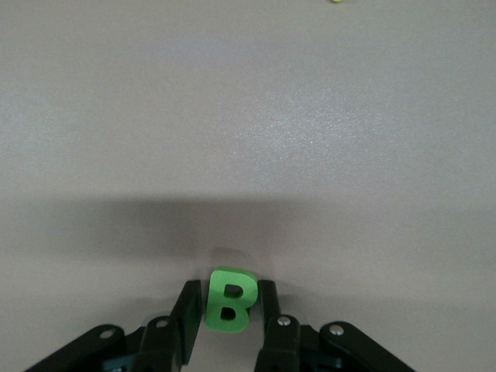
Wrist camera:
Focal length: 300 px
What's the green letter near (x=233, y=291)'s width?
Probably around 23 millimetres.
